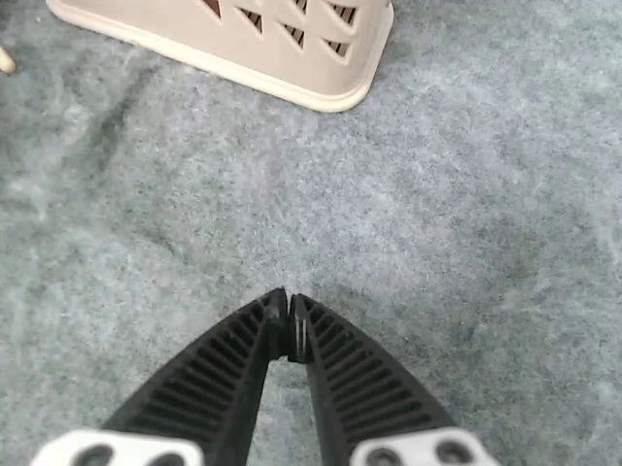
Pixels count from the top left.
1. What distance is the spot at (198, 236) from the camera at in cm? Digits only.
16.2
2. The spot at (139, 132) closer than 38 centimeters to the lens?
yes
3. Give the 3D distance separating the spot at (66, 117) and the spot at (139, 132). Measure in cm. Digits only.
2.8
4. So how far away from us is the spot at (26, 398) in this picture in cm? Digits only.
14.0
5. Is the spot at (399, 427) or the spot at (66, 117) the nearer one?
spot at (399, 427)
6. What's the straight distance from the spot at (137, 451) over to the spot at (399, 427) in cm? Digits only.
4.4
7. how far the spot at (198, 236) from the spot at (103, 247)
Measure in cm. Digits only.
3.3
